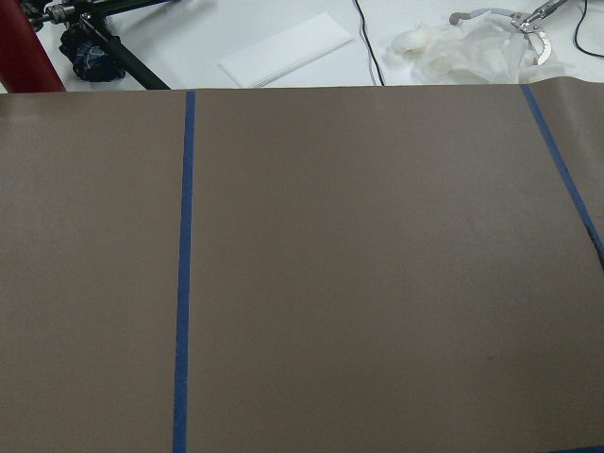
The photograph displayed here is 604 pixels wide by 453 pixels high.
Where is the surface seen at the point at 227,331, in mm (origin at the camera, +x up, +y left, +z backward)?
(-87, 63, -372)

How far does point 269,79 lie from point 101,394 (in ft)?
1.58

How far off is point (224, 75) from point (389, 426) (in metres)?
0.52

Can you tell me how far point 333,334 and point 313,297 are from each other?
0.04 metres

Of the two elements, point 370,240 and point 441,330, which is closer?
point 441,330

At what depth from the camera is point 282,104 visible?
49.4 centimetres

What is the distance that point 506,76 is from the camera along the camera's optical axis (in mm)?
643

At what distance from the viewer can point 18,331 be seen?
1.184ft

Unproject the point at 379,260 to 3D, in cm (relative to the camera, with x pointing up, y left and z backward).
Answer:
(-3.0, -7.3, -41.2)

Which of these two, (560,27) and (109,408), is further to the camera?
(560,27)

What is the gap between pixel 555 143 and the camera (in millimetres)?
492

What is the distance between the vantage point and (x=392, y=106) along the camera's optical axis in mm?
504

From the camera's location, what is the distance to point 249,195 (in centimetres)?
43.6

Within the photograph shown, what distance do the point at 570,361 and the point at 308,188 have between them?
0.929 ft

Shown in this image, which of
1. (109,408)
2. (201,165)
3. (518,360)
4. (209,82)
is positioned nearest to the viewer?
(109,408)

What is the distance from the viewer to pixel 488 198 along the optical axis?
452mm

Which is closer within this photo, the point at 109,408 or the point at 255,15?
the point at 109,408

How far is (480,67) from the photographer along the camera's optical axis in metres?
0.64

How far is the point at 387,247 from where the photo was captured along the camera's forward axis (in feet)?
1.37

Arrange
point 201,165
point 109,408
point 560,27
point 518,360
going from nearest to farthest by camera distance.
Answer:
point 109,408, point 518,360, point 201,165, point 560,27

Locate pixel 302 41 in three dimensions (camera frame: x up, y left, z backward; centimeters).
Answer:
(29.5, 0.0, -69.3)

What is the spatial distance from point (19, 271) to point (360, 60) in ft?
1.78

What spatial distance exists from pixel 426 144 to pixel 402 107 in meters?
0.06
